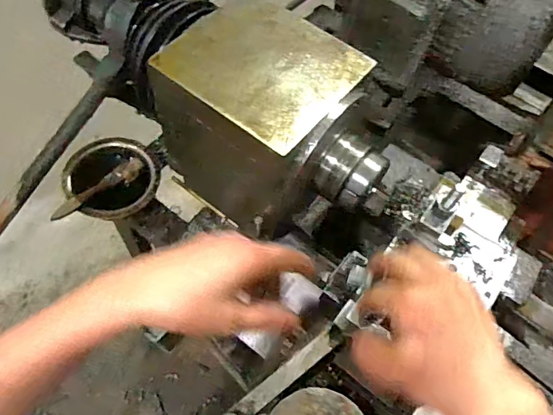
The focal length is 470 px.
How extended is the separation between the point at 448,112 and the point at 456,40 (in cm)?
85.5

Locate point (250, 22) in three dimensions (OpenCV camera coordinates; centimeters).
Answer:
(-2.6, -18.9, 47.6)

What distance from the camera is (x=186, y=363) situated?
1274 millimetres

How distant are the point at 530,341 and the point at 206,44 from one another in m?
0.494

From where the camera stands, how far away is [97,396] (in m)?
1.259

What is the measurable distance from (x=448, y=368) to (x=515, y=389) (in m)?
0.043

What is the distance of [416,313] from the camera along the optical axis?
0.930ft

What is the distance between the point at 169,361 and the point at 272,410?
93.1 centimetres

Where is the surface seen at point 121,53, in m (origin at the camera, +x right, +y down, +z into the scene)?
(-0.179, -0.179, 0.537)

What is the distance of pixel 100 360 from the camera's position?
127.7cm

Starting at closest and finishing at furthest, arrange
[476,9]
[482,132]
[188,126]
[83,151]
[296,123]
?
[296,123] < [188,126] < [476,9] < [83,151] < [482,132]

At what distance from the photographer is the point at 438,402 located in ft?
0.897

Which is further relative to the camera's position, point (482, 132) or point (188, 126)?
point (482, 132)

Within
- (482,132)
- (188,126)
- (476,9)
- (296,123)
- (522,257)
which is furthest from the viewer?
(482,132)

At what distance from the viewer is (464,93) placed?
86.9 cm

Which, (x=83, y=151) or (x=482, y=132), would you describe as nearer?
(x=83, y=151)

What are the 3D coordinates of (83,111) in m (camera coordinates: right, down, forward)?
(-0.213, -0.106, 0.511)

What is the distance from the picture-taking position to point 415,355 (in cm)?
27.9

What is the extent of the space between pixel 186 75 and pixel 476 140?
120.7cm

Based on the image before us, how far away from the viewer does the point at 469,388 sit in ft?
0.880

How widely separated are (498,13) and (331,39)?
10.25 inches

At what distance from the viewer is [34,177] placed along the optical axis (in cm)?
47.8

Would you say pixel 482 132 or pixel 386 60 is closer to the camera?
pixel 386 60
